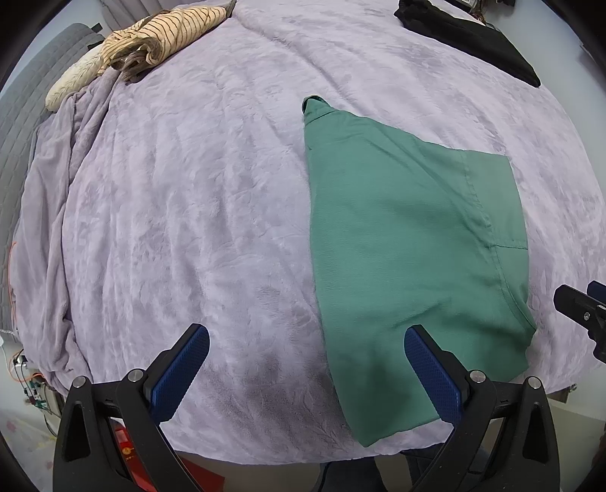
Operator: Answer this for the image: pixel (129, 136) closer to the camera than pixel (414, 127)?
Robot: Nope
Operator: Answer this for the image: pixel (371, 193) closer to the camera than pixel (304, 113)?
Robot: Yep
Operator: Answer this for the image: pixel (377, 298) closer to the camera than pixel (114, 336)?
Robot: Yep
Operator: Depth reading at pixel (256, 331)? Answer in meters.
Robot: 0.205 metres
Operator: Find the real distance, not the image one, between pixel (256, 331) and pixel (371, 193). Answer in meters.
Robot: 0.166 metres
